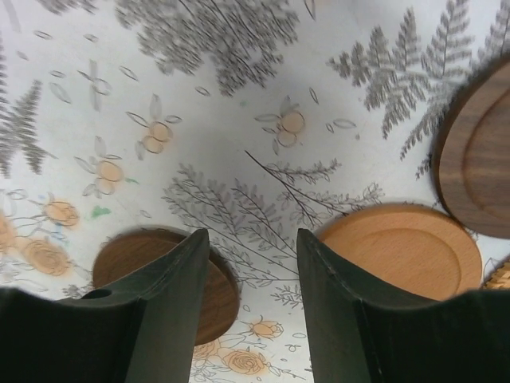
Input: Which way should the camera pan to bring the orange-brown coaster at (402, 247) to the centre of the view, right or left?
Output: right
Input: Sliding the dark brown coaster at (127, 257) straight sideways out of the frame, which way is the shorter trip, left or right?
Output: left
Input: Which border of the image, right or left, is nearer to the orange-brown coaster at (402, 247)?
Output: right
